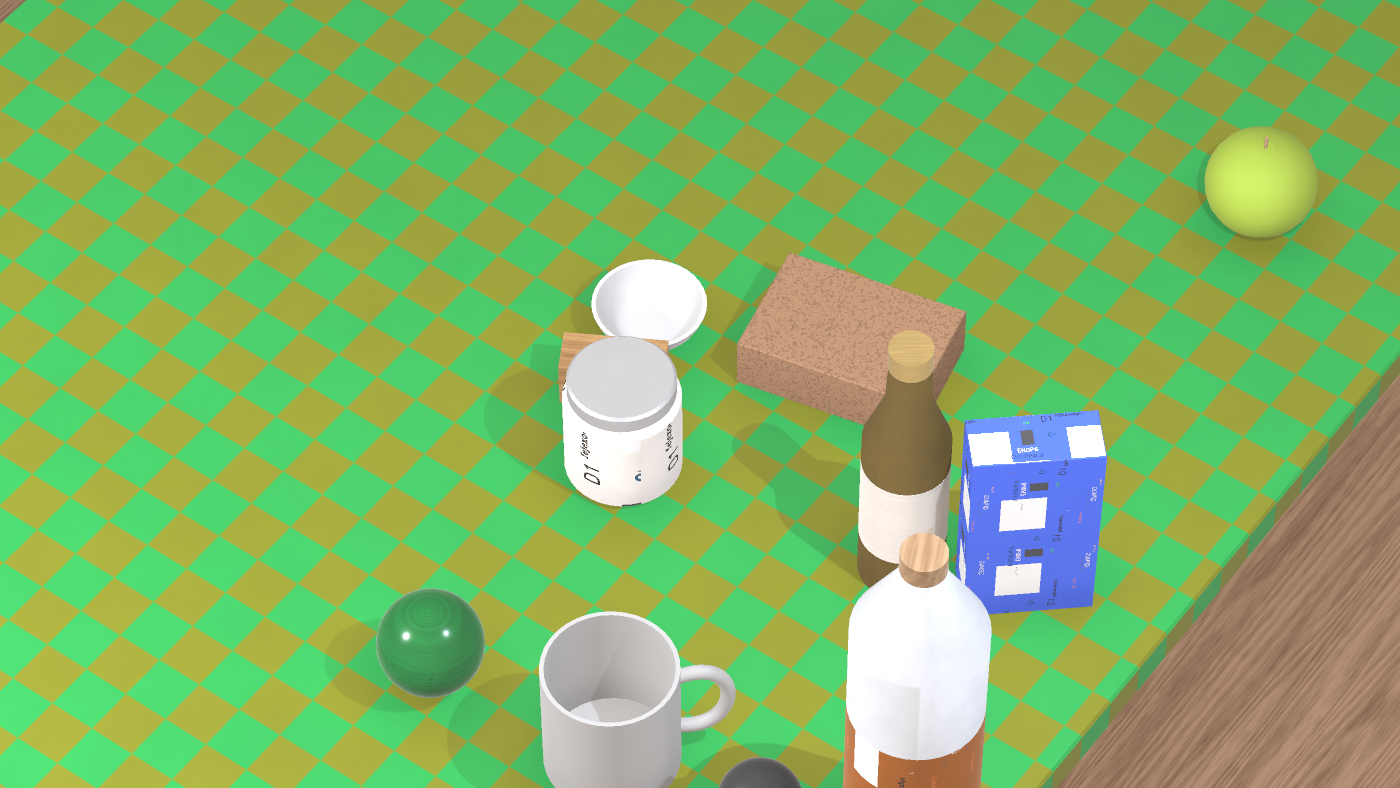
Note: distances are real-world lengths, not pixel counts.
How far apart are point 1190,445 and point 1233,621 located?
0.81m

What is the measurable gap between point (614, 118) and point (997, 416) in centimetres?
39.0

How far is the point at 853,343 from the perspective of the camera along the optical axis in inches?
133.75

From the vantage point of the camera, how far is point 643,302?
347.2cm

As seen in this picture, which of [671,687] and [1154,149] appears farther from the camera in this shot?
[1154,149]

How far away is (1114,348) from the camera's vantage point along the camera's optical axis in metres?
3.45

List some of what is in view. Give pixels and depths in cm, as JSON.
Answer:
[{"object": "jar", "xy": [622, 421], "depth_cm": 328.8}]

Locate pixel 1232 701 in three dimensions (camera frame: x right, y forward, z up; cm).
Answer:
(44.9, 412.2, -25.9)

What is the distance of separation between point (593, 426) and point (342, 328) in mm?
254

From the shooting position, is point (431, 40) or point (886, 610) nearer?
point (886, 610)

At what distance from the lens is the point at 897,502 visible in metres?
3.23

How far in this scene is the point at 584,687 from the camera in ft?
10.63

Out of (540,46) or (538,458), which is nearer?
(538,458)

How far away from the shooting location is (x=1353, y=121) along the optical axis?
3585 millimetres

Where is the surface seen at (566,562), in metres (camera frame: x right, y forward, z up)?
(-0.091, 3.332, -0.115)

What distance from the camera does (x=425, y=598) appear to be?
3.23 meters

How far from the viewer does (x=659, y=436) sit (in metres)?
3.31

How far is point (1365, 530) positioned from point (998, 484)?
111.3 cm
